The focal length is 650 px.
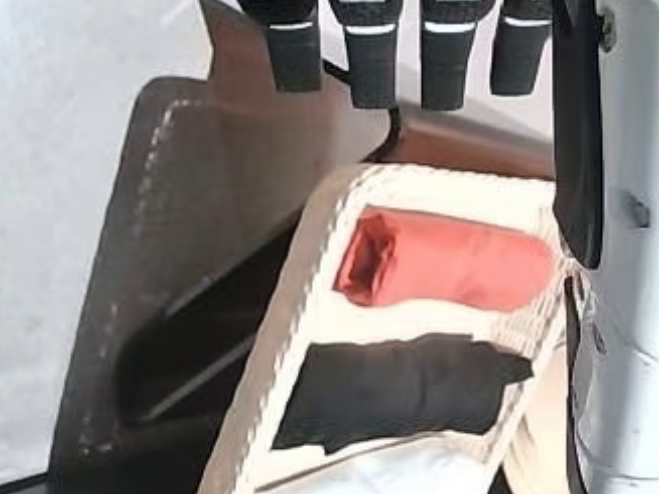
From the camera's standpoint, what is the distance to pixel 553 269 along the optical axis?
539mm

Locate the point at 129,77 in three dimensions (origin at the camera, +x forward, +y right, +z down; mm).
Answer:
(674, -200, -172)

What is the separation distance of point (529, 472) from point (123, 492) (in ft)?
1.333

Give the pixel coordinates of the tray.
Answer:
(238, 422)

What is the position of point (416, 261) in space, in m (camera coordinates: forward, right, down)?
(0.437, 0.058, 0.009)

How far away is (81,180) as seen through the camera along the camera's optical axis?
0.678 meters

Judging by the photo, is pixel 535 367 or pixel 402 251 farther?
pixel 535 367

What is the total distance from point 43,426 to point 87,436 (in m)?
0.050

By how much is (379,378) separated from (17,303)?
374 mm

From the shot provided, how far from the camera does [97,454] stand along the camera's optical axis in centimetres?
76.6

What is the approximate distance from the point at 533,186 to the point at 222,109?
0.397 meters

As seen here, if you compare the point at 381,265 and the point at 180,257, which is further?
the point at 180,257

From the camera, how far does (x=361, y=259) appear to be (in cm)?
44.2

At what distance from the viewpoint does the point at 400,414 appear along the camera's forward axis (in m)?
0.520

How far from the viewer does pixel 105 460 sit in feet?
2.495

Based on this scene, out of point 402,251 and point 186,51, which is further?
point 186,51

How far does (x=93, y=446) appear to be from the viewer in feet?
2.511

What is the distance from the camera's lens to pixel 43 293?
68.9cm
